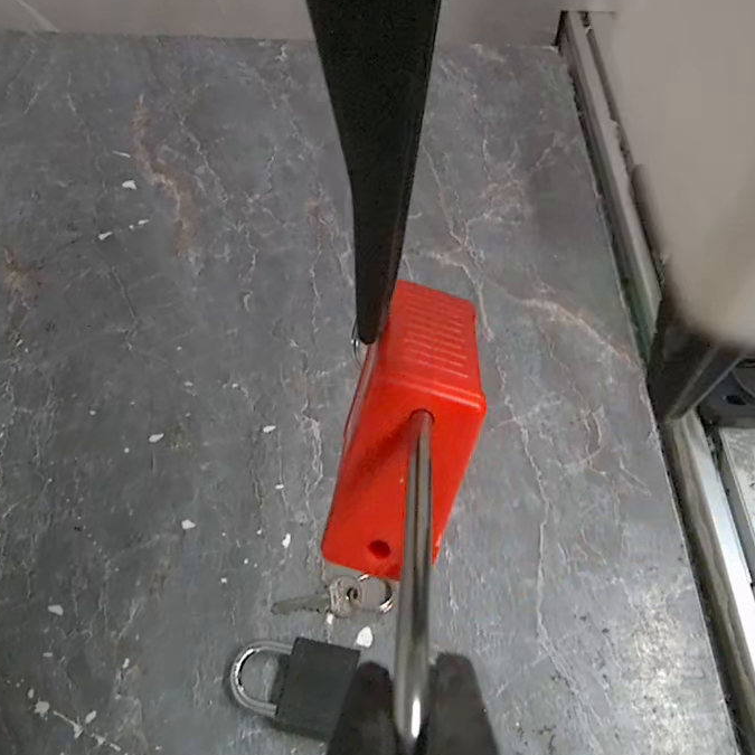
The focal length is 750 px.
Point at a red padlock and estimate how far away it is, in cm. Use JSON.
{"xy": [426, 355], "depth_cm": 13.4}
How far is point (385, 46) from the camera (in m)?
0.102
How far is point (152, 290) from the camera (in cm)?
44.8
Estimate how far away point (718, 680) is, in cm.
31.7
